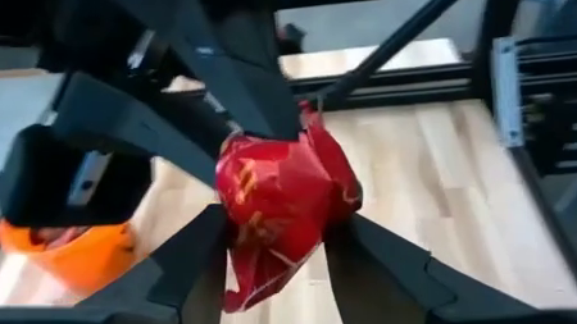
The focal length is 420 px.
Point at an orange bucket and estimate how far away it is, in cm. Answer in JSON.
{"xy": [95, 259], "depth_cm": 48.1}
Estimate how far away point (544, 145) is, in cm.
67.6
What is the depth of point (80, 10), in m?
0.144
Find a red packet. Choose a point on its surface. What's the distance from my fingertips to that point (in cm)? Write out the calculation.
Where the fingertips would meet: pixel (278, 221), depth: about 11.0 cm
Red packet: pixel (289, 188), depth: about 9.3 cm
Ahead = object depth - fingertip depth = 9.3 - 11.0 = -1.7 cm
Right of the fingertips: about 0.1 cm
Down from the fingertips: about -1.0 cm
Distance = sqrt(ahead^2 + right^2 + down^2) = sqrt((-1.7)^2 + 0.1^2 + (-1.0)^2) = 2.0 cm
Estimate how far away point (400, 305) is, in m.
0.066
